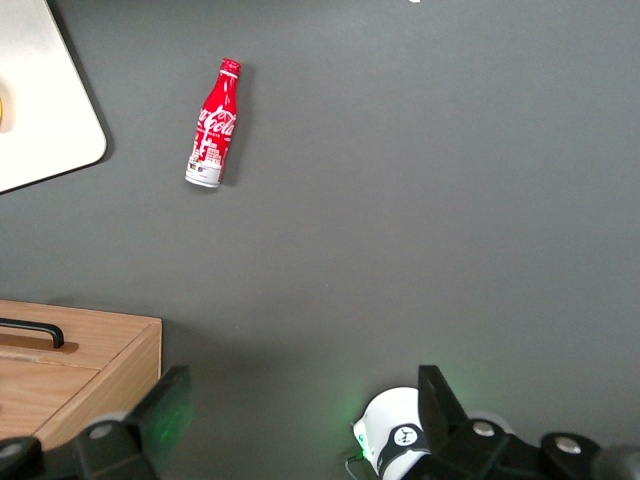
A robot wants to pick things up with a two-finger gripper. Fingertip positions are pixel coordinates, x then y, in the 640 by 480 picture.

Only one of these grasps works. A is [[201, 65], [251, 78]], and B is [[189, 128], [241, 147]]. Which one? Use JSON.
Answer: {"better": "B", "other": "off_balance"}

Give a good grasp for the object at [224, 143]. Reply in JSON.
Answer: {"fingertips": [[196, 117], [240, 131]]}

